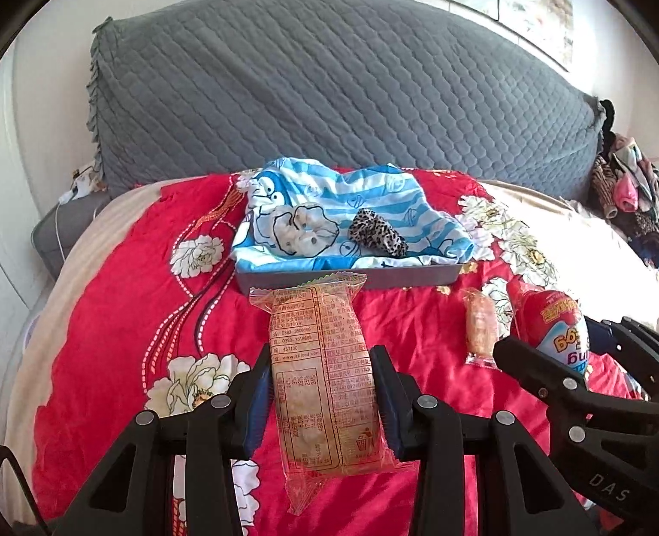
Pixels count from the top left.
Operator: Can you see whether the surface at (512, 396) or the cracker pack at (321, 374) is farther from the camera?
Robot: The surface at (512, 396).
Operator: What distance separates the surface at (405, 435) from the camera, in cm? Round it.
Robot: 7 centimeters.
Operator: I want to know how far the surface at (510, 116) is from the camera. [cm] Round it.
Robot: 65 centimeters.
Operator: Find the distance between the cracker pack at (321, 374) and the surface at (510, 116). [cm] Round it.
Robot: 102 centimeters.
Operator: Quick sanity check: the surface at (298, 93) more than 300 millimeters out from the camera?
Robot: Yes.
